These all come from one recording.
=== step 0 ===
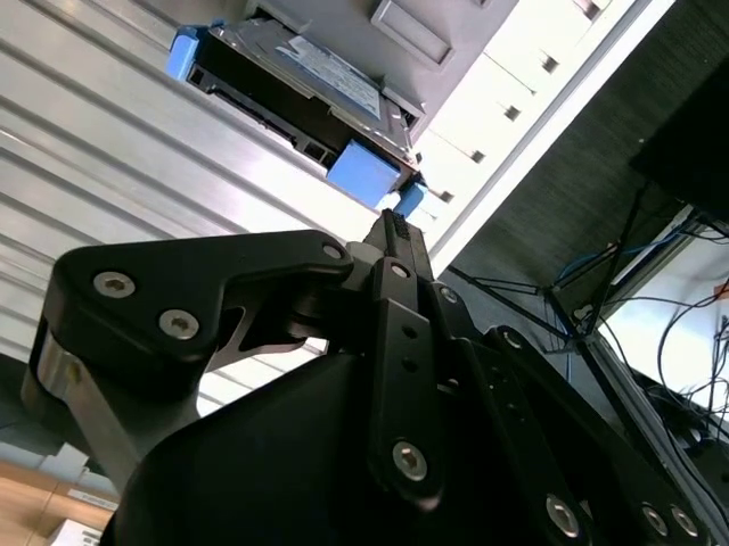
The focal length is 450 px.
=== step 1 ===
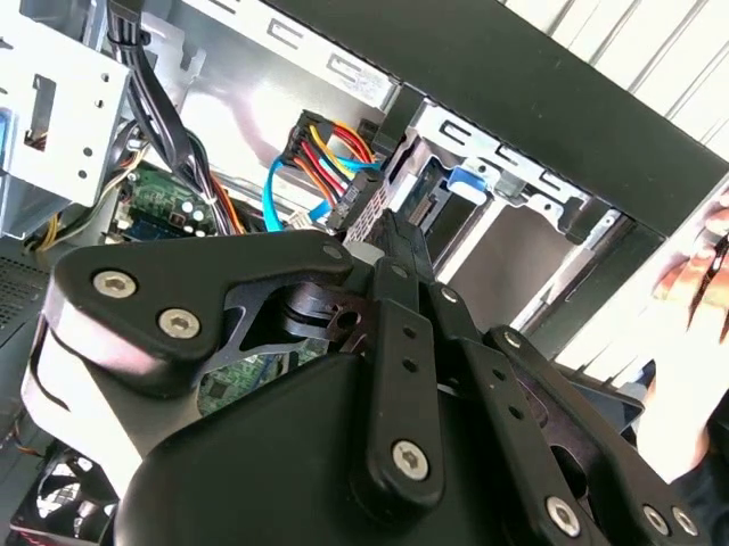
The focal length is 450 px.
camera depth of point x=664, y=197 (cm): 17.8
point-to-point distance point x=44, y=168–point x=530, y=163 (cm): 18.8
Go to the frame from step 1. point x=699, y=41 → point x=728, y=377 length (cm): 28.7
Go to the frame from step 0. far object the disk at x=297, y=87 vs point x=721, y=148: point x=721, y=148
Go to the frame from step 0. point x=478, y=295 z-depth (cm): 142.3
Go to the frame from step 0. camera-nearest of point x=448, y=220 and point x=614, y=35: point x=614, y=35
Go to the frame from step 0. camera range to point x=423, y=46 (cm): 29.6
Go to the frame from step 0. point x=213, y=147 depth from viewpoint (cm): 34.7
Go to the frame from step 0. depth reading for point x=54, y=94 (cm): 32.7
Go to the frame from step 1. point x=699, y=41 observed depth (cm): 31.1
